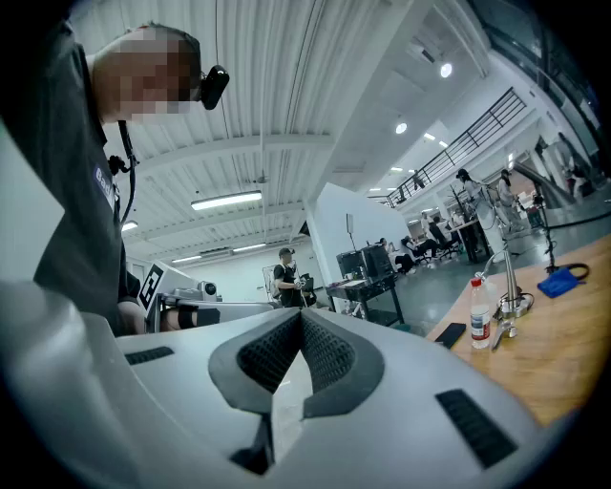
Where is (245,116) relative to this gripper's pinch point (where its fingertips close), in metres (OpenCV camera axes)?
(-0.640, -1.473, 1.174)

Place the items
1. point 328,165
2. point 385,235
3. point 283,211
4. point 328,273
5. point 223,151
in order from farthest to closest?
point 385,235 → point 283,211 → point 328,273 → point 328,165 → point 223,151

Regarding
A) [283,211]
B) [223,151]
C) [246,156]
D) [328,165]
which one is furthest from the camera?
[283,211]

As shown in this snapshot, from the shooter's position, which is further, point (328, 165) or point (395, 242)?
point (395, 242)

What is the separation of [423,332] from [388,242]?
3.22 m

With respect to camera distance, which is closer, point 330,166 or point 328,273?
point 330,166

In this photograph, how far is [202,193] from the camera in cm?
225.4

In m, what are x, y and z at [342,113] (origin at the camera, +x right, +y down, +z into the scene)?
(0.506, -1.638, 1.450)

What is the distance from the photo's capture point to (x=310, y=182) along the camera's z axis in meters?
2.85

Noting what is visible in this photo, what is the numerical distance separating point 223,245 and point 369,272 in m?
4.42

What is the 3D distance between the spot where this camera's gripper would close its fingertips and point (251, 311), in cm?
3.9

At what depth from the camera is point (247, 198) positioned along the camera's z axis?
224.9cm

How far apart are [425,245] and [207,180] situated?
5.53 metres

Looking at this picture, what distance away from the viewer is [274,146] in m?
1.64

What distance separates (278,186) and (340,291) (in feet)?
7.32

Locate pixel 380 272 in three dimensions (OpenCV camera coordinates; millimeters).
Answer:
(1863, 748, 3176)

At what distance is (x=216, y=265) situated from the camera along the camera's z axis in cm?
456.7

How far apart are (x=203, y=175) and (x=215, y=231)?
2.25 m

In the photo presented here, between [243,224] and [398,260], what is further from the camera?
[243,224]

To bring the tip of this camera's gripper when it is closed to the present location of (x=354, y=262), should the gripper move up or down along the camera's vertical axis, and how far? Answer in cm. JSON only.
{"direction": "down", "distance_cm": 41.2}

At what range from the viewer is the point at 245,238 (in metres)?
4.61

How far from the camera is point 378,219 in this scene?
13.525ft

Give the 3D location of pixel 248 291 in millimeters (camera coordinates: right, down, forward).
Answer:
(-1819, 1699, 4566)

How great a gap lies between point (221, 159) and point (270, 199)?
1487 millimetres

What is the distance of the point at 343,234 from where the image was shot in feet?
11.44

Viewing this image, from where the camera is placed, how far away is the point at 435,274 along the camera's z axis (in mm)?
2482

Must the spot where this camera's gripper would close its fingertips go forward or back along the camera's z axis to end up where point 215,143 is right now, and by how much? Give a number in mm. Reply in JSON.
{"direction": "forward", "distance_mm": 1303}
